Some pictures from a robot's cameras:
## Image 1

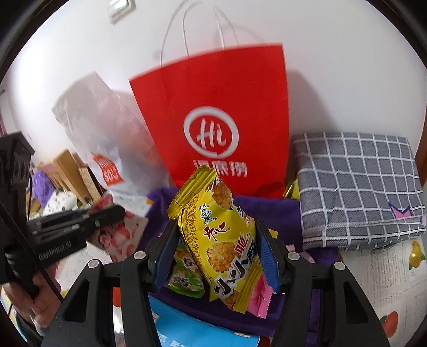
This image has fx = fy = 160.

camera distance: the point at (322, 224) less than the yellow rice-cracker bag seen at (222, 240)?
no
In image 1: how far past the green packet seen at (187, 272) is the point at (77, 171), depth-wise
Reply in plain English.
I'd say 46.8 centimetres.
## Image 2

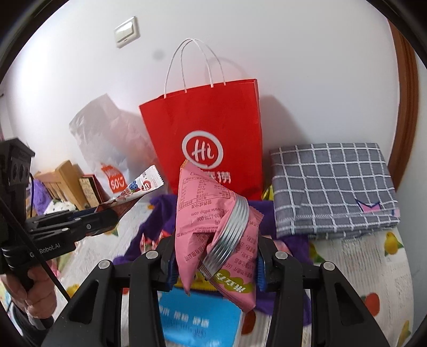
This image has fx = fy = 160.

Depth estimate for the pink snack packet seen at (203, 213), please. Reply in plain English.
About 8.9 centimetres from the camera.
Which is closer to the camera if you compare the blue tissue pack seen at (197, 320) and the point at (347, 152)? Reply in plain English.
The blue tissue pack seen at (197, 320) is closer to the camera.
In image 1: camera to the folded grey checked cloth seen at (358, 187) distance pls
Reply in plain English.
Its depth is about 21.2 centimetres.
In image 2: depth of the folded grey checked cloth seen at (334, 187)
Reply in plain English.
Estimated at 29.7 centimetres.
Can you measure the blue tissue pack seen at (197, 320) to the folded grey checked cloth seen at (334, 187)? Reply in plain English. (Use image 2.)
I get 35.9 centimetres.
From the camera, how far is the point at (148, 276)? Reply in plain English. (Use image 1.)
The point at (148, 276) sits about 6.5 centimetres away.
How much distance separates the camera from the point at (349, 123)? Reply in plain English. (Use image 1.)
It's 25.6 centimetres away.
